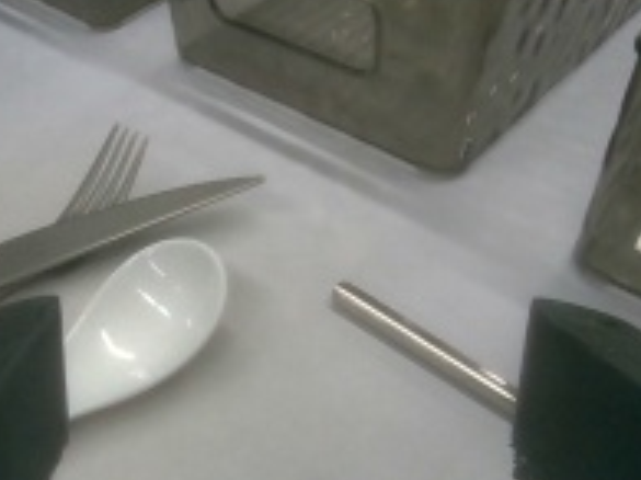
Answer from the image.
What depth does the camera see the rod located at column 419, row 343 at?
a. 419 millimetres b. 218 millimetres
b.

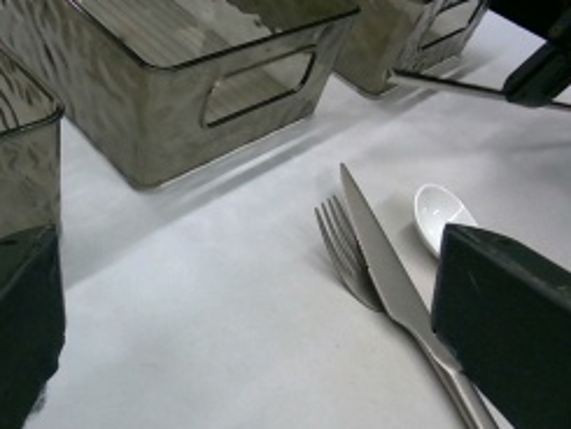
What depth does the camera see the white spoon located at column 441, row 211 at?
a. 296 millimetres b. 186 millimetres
a.

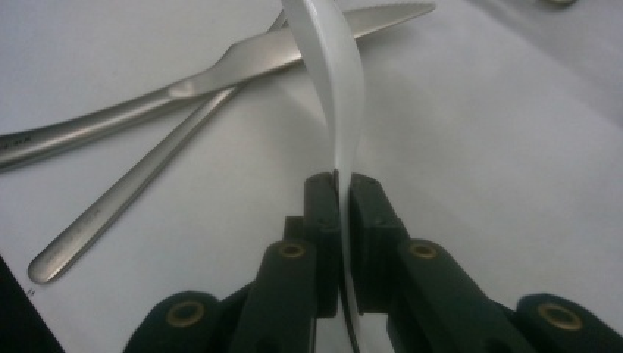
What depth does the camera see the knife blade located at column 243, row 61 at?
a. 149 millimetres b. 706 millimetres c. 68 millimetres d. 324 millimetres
a.

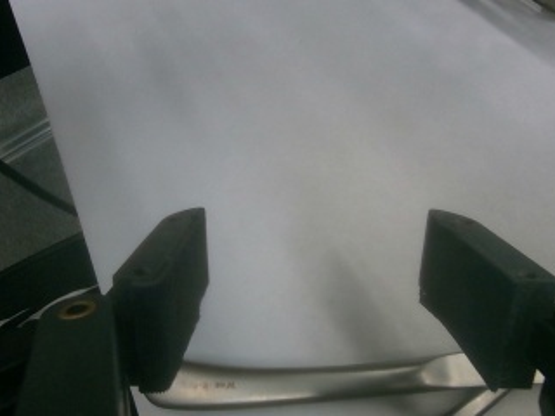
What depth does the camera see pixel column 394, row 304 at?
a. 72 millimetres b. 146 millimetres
b.

